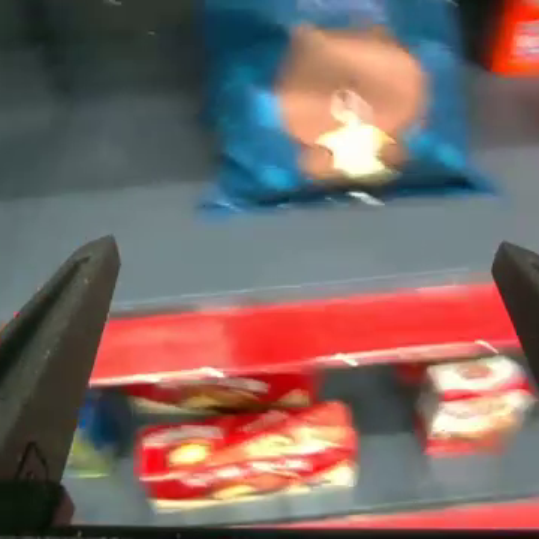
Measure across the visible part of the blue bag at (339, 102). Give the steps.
Physical span ≈ 17.2 cm
Edges: (207, 105), (463, 101)
Apparent span = sqrt((463 - 207)^2 + (105 - 101)^2) = 256 px
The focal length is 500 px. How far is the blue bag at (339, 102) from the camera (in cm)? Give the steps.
Depth = focal length * physical span / apparent span = 500 * 17.2 / 256 = 33.6 cm
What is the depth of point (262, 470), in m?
0.566
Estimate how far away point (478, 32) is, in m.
0.507
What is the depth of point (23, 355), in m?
0.086
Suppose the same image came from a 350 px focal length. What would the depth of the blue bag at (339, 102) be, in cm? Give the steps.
Depth = focal length * physical span / apparent span = 350 * 17.2 / 256 = 23.5 cm
